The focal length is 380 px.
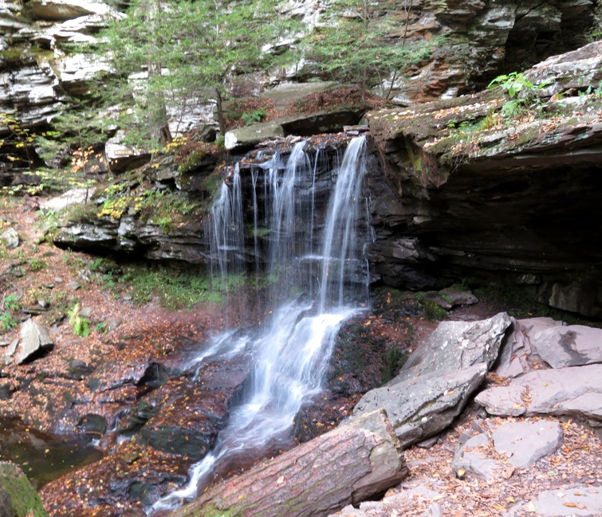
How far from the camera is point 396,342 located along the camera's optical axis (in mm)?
7352

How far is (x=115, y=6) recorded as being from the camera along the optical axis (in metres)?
14.8

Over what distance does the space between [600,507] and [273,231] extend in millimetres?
8638

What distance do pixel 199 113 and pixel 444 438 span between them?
44.1 ft

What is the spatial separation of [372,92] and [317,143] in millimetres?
5229

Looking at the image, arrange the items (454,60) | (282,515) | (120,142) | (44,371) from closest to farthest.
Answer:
(282,515) → (44,371) → (454,60) → (120,142)

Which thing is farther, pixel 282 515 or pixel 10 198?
pixel 10 198

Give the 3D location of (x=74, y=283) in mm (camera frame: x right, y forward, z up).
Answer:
(-7229, 12055, -815)

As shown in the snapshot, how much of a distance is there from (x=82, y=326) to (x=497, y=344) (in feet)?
33.9

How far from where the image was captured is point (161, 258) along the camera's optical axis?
1203cm

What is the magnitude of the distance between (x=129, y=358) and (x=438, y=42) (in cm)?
1180

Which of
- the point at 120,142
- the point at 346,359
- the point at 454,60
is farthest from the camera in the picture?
the point at 120,142

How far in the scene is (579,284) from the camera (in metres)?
7.02

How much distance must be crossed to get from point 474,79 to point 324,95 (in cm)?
476

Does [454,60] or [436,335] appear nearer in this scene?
[436,335]

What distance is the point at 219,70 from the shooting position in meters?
10.2

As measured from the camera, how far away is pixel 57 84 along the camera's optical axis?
14805 mm

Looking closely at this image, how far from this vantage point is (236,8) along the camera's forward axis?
10.0m

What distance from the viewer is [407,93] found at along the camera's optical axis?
1199 cm

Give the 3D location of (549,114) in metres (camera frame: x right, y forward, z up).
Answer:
(2.90, 4.40, 1.68)

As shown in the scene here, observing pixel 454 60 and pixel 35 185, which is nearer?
pixel 454 60

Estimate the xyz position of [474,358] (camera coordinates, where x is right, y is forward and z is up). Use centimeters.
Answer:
(234, 509, -134)

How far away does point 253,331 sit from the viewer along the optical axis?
33.9 ft
